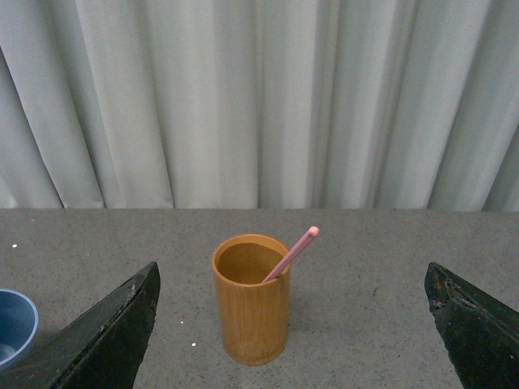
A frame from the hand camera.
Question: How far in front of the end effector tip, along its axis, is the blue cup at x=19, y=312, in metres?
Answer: 0.167 m

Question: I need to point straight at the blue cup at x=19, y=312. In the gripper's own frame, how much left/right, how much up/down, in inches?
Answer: 10.9 in to the left, 8.6 in down

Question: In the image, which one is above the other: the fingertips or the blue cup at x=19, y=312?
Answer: the fingertips

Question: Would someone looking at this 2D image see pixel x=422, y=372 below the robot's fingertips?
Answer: yes

